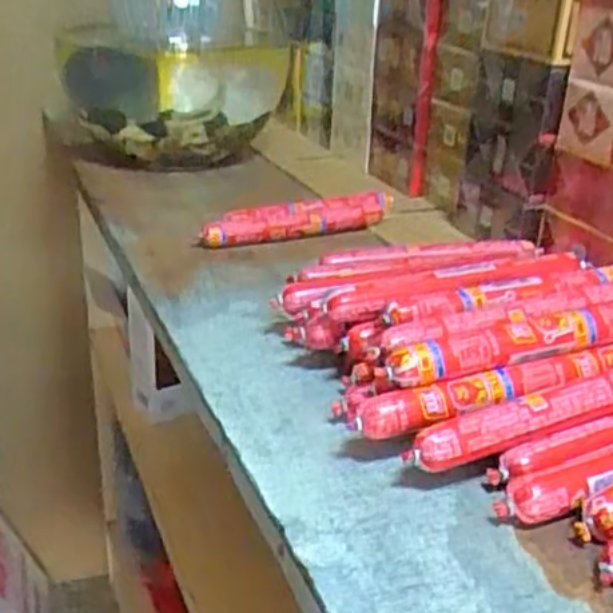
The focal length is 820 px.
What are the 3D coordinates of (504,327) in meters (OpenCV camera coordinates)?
(0.096, 0.010, 0.401)

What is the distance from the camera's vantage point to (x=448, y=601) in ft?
0.987

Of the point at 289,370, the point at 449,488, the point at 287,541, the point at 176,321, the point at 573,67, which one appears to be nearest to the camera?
the point at 287,541

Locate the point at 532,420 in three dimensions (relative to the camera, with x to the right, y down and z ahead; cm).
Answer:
(10.0, 5.0, 36.6)

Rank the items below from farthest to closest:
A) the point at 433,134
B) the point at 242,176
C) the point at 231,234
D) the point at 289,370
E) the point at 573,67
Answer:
1. the point at 242,176
2. the point at 433,134
3. the point at 231,234
4. the point at 573,67
5. the point at 289,370

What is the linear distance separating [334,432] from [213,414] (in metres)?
0.063

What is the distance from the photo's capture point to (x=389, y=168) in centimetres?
85.6

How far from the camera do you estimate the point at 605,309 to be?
0.429 m

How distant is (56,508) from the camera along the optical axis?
1251mm

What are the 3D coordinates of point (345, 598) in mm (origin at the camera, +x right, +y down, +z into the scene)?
(14, 108, 300)

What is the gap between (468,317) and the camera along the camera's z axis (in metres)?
0.413

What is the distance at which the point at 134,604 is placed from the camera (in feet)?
3.894

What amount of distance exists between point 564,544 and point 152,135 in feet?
2.010

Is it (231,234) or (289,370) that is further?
(231,234)

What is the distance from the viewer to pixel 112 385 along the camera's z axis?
44.87 inches

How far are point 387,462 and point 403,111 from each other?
1.634 ft

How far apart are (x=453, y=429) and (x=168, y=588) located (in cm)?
91.2

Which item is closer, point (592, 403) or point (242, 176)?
point (592, 403)

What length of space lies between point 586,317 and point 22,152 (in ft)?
2.355

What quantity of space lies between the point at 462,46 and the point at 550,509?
48.5 centimetres

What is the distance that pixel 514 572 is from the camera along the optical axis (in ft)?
1.043

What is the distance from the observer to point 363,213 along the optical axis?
691mm

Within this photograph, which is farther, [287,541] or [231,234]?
[231,234]
